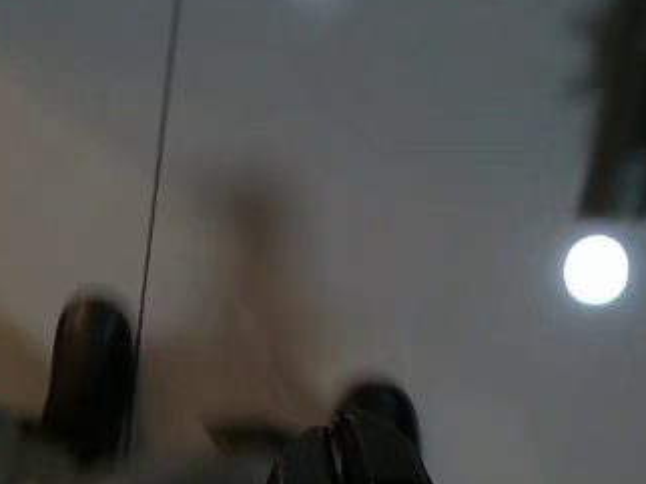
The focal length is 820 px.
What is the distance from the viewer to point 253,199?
646 millimetres

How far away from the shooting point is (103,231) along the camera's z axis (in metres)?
0.663

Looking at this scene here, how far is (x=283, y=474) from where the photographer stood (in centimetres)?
8.6

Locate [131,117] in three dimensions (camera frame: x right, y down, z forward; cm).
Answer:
(-15.6, -10.0, 66.0)

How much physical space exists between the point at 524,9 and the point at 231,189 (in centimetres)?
25.6

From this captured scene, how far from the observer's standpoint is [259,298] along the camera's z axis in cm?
64.6

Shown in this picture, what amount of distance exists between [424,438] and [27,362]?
0.337 metres

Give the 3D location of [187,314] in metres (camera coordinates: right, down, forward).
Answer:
(-0.110, 0.059, 0.653)

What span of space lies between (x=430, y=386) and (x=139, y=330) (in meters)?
0.239

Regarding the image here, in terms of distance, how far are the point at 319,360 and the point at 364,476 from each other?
560mm

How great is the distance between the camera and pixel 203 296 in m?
0.651

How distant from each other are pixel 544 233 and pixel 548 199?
1.00 inches

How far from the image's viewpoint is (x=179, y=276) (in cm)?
65.4

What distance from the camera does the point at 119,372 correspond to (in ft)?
2.105

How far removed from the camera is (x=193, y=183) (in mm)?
653

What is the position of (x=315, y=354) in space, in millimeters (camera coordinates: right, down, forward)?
(-6, 89, 640)

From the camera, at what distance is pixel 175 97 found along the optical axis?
0.654 m

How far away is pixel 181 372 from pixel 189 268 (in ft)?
0.281
